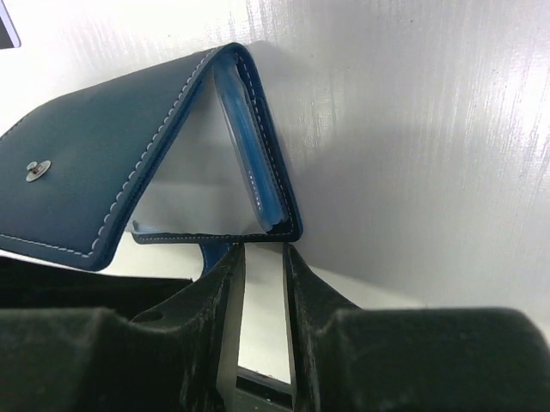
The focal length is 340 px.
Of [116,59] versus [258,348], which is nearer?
[116,59]

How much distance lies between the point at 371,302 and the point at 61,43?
0.588ft

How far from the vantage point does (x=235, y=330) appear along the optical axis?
0.404 feet

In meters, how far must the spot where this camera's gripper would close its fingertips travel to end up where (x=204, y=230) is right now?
0.03

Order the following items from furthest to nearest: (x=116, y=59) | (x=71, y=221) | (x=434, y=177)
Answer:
(x=116, y=59) > (x=434, y=177) > (x=71, y=221)

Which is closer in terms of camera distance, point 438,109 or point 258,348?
point 438,109

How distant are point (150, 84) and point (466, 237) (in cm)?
11.6

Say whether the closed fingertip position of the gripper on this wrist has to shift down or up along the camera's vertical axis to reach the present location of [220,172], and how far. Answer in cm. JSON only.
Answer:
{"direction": "up", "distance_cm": 3.3}

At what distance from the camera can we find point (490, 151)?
0.319ft

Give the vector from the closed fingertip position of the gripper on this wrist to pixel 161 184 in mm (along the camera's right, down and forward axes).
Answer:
(-47, -30, 4)

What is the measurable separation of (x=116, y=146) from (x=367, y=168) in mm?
79

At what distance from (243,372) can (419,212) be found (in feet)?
0.56

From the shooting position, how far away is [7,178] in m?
0.11

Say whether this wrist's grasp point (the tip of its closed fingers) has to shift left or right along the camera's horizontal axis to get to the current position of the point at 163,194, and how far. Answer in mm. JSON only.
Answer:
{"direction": "left", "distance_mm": 46}

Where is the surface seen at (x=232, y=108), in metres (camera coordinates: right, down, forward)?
(-0.015, -0.033, 0.113)

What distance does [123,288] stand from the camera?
13.4 cm

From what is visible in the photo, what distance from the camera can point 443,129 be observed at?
100mm

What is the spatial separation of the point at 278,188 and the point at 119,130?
5.7 centimetres

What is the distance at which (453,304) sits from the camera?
128 mm

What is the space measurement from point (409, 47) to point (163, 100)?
72 mm

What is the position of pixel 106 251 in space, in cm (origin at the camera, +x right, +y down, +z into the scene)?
(-3.8, 1.0, 7.4)

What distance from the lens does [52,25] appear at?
0.15 meters

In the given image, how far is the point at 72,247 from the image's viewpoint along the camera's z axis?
7.7cm

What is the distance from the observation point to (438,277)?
12.5 cm

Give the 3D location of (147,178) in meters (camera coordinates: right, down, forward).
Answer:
(-0.033, -0.007, 0.084)

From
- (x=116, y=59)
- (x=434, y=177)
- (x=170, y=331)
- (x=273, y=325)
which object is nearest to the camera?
(x=170, y=331)

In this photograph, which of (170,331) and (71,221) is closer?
(170,331)
